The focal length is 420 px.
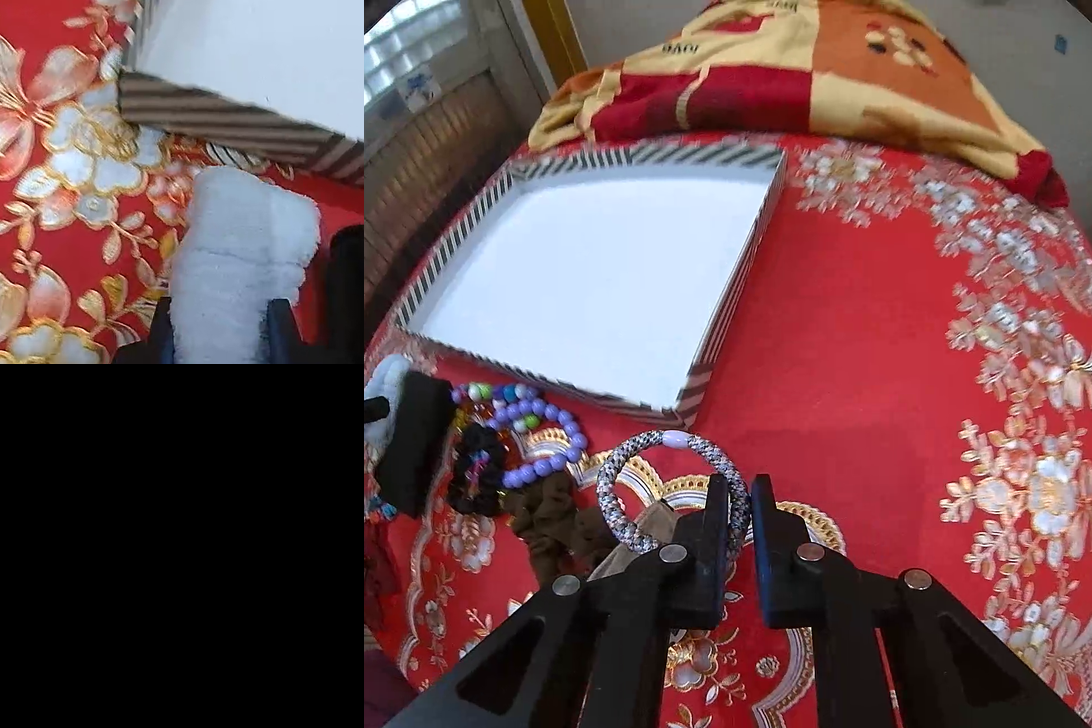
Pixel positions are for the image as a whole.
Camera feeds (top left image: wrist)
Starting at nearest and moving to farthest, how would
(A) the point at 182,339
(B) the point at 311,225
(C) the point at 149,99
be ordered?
1. (A) the point at 182,339
2. (B) the point at 311,225
3. (C) the point at 149,99

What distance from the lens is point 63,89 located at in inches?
6.98

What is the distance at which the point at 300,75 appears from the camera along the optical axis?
19.3cm

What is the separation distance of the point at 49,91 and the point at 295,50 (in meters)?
0.12

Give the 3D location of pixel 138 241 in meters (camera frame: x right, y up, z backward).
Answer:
(-0.016, -0.022, -0.158)

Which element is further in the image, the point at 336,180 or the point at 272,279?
the point at 336,180

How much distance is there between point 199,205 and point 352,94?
4.58 inches

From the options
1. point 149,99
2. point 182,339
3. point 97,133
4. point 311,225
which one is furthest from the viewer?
point 97,133

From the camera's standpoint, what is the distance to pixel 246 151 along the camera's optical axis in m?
0.17

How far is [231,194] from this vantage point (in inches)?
4.89

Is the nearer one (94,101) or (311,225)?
(311,225)

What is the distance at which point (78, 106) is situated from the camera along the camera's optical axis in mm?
175

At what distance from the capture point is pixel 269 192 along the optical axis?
0.13 metres

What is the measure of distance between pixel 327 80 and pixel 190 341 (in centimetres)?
14.7

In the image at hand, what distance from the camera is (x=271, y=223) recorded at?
122 millimetres

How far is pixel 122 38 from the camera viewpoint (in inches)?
7.50

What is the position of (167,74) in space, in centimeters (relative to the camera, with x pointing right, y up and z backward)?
(-0.7, 4.7, -18.4)

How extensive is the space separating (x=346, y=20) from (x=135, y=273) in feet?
0.58

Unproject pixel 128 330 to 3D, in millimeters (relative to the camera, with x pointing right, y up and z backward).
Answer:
(-20, -53, -145)

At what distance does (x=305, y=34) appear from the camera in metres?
0.20

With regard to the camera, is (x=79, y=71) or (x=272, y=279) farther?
(x=79, y=71)

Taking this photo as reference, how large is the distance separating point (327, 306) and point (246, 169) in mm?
64
